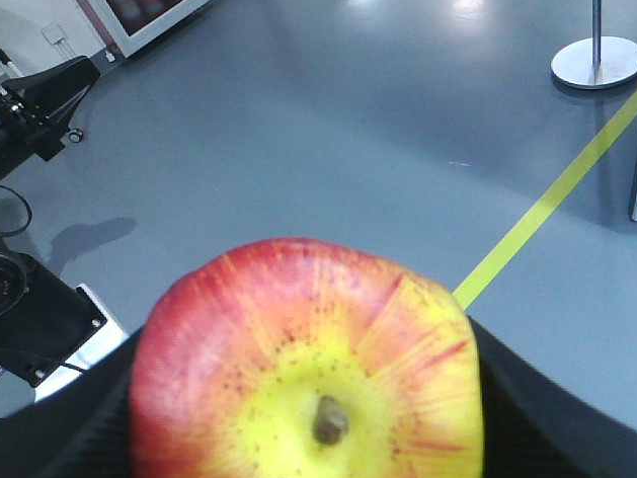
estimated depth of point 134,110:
8.8 feet
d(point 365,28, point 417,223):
4.6 feet
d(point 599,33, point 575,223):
2.4 feet
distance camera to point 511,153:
5.3 feet
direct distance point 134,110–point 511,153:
6.5 feet
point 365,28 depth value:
8.2 feet
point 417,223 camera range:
5.0 feet
